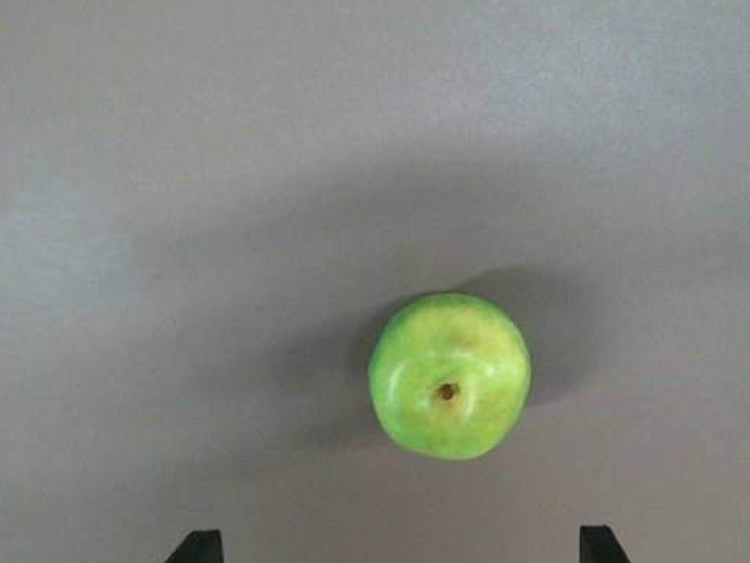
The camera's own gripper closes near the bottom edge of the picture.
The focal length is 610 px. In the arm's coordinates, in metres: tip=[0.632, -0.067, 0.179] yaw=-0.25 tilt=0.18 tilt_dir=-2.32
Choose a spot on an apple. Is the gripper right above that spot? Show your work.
Apple: at (448, 373)
Spot straight below the gripper: (438, 374)
Gap right in the image ≈ 0.004 m
Gap up in the image ≈ 0.001 m
Image right, in the arm's axes = (cos(yaw), sin(yaw)) = (cos(-0.25), sin(-0.25)) = (0.969, -0.247)
Image up, in the arm's axes = (-sin(yaw), cos(yaw)) = (0.247, 0.969)
Move = gap right * image right + gap up * image up = 0.004 * (0.969, -0.247) + 0.001 * (0.247, 0.969) = (0.004, 0.000) m
New position = tip + move = (0.632, -0.067) + (0.004, 0.000) = (0.636, -0.067) m
Distance to move = sqrt(0.004^2 + 0.000^2) = 0.004 m
Lined up (within 0.02 m)? 0.004 < 0.02, so yes
